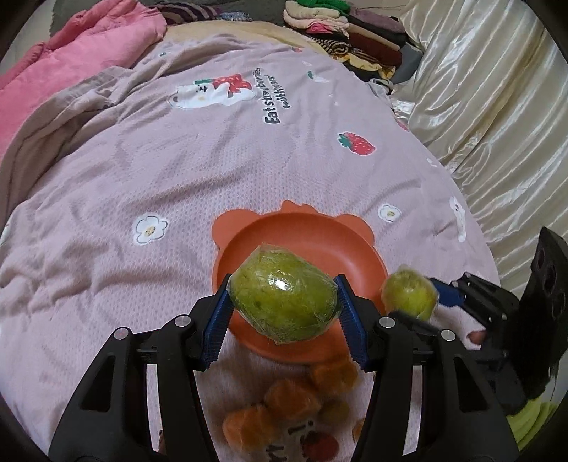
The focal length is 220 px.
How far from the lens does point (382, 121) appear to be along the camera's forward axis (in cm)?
42.6

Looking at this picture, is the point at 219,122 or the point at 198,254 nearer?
the point at 198,254

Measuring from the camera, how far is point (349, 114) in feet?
1.29

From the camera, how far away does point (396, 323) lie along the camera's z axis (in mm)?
71

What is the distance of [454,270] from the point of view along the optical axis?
0.852ft

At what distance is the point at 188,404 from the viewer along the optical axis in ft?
0.13

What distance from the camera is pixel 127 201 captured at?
0.532ft

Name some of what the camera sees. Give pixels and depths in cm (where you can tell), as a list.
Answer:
- red fruit [320, 446]
- plate [305, 234]: 21.3 cm
- big wrapped green fruit [282, 296]: 9.0 cm
- quilt [142, 170]: 18.6 cm

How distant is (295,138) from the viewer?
11.45 inches

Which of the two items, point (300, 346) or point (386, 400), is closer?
point (386, 400)

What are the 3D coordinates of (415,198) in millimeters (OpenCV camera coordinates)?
(202, -44, 291)

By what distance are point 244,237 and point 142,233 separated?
0.09m

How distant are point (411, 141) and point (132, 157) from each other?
1.801 feet

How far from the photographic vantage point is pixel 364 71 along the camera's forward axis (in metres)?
1.20

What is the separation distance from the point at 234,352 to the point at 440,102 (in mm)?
1564

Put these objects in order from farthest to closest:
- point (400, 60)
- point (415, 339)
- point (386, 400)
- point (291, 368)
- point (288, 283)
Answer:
point (400, 60)
point (291, 368)
point (288, 283)
point (415, 339)
point (386, 400)

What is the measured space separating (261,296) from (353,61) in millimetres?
1661

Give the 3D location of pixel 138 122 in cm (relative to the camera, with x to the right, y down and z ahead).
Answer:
(-19.9, -14.3, 22.5)
